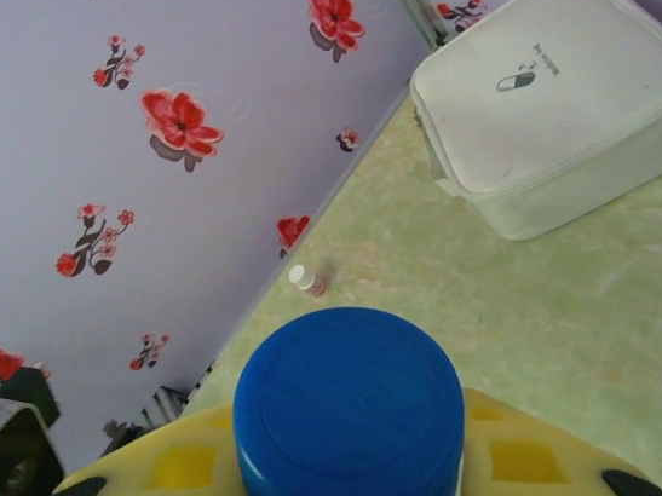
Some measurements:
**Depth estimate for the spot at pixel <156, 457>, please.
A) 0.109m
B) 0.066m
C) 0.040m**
B

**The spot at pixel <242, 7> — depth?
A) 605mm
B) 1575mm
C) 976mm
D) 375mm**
A

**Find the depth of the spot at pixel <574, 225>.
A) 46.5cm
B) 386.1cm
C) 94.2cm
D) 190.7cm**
A

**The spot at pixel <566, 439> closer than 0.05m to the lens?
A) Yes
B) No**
B

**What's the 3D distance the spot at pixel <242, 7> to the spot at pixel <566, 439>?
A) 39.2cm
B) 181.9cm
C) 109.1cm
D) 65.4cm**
D

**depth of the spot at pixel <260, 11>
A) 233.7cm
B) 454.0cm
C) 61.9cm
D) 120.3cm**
C

